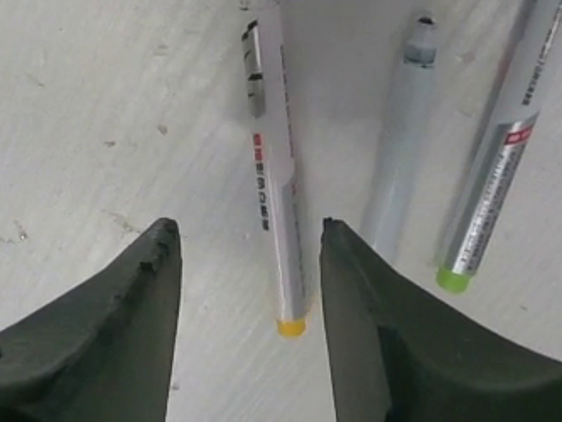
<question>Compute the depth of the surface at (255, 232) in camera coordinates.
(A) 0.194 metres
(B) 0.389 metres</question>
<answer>A</answer>
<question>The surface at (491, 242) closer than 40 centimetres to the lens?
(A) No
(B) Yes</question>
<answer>B</answer>
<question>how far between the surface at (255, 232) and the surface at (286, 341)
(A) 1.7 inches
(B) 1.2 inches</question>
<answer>A</answer>
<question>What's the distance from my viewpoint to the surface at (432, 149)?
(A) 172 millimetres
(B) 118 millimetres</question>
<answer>A</answer>
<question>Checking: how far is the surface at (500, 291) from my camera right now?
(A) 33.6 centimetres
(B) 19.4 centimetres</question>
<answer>B</answer>
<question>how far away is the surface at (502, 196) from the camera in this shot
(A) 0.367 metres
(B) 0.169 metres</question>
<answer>B</answer>
